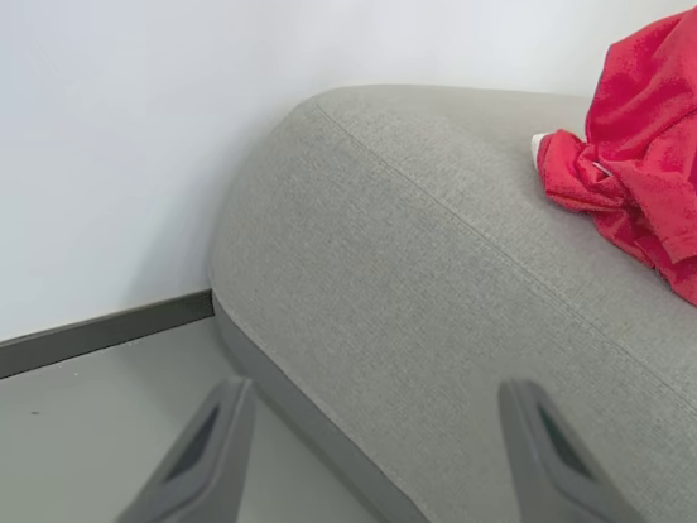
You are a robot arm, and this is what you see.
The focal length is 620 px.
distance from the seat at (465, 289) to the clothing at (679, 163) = 17 centimeters.
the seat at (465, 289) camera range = 45 centimeters.
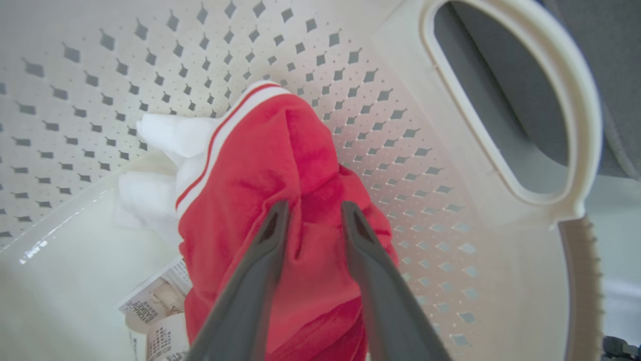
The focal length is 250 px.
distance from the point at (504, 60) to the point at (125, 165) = 35 centimeters.
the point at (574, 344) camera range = 9 centimeters.
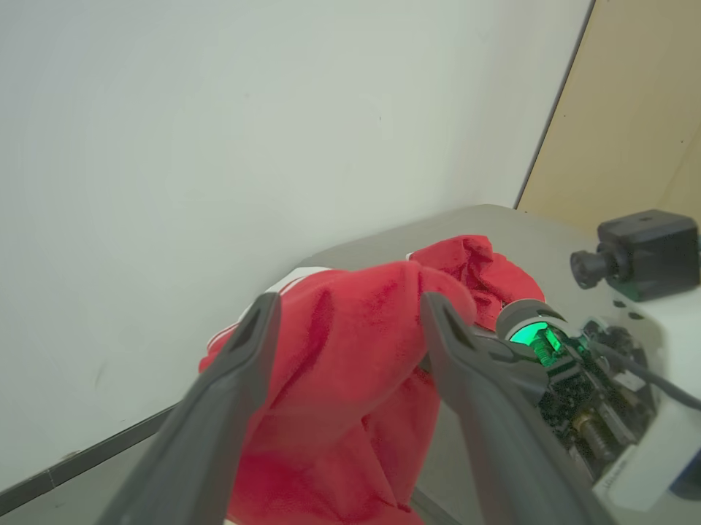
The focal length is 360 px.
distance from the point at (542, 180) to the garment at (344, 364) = 176 centimeters.
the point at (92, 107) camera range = 38 centimeters.
